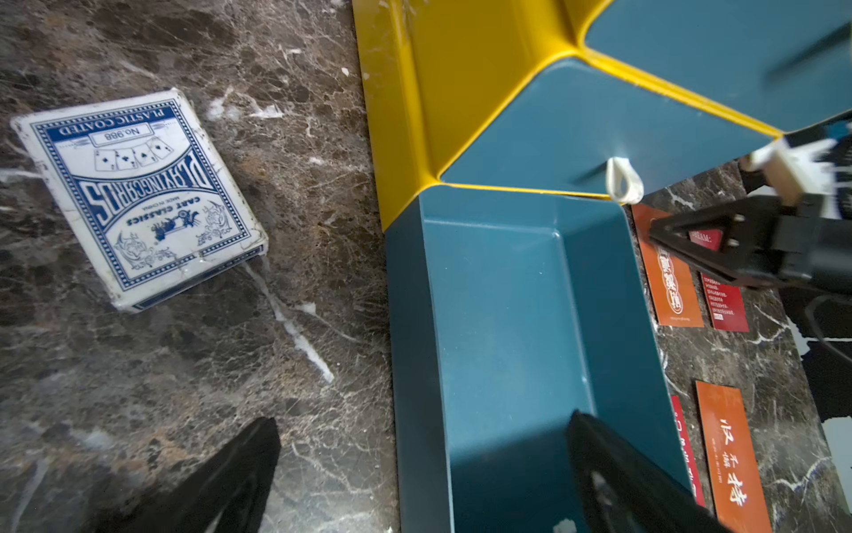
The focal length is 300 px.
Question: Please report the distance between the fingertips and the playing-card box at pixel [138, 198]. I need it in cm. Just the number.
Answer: 15.9

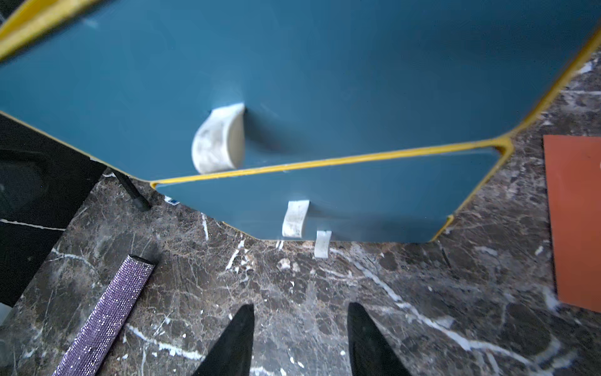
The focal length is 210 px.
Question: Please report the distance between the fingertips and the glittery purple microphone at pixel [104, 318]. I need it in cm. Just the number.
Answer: 30.6

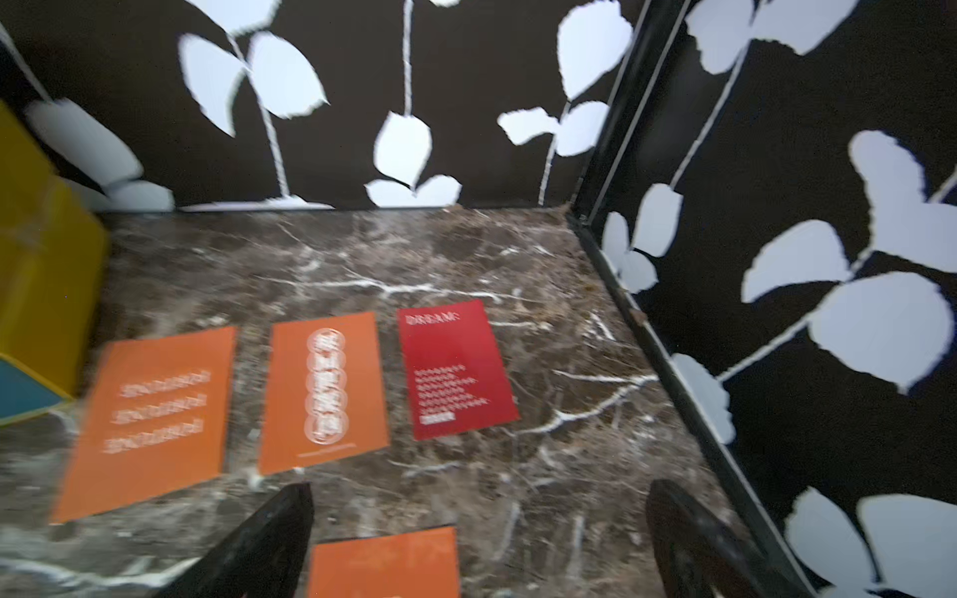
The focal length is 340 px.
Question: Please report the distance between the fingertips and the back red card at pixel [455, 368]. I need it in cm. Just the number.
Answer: 24.8

